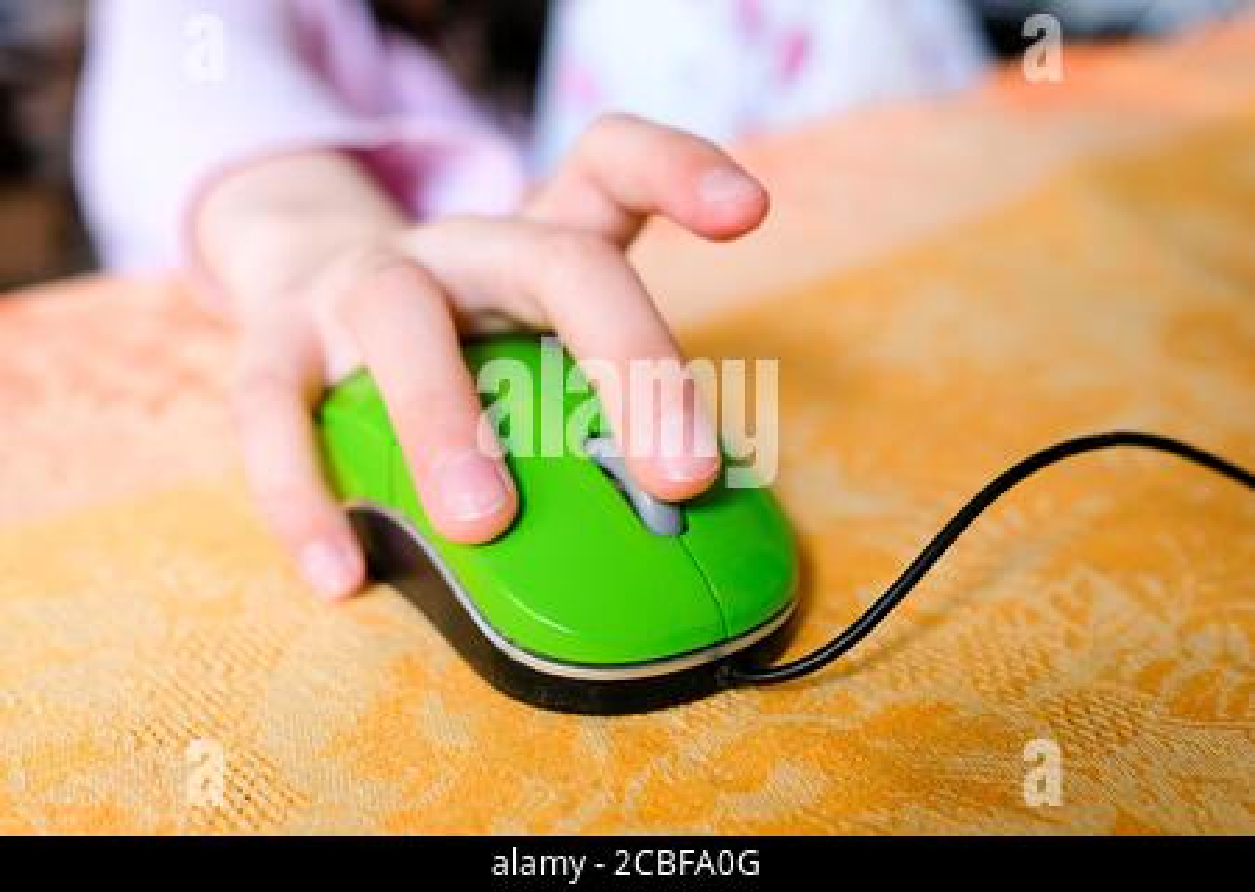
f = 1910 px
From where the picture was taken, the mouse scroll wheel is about 30.8 centimetres away.
